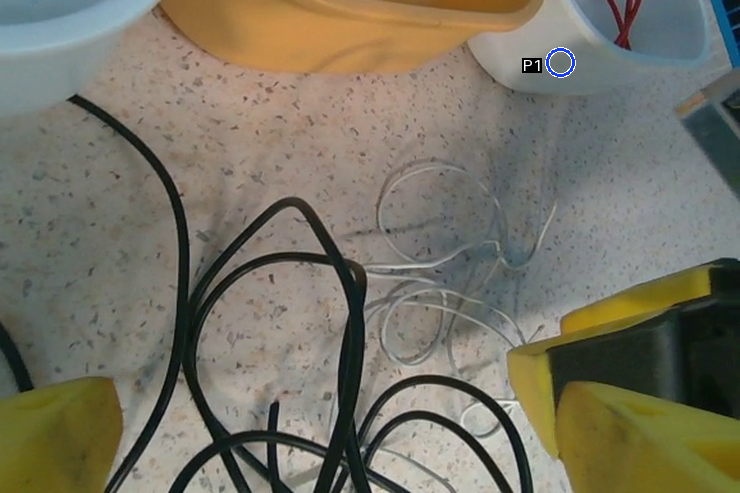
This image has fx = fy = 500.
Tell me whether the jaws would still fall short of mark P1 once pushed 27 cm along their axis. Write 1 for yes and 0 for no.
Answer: 0
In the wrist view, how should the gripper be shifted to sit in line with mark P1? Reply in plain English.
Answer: 10.8 cm to the right and 3.4 cm up, then it's aligned.
